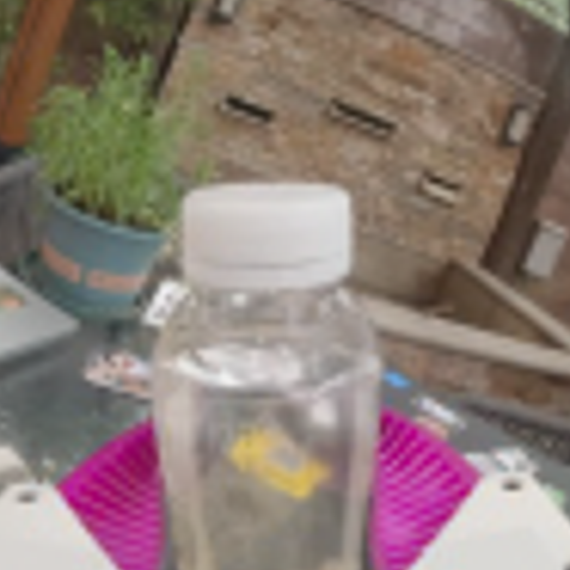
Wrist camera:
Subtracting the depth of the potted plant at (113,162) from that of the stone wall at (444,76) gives 8.9 ft.
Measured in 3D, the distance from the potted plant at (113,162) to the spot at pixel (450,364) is 5.7 ft.
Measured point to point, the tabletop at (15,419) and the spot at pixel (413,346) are 5.6 ft apart.
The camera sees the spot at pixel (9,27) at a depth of 6.9 ft.
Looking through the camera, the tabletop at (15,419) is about 1.2 ft away.
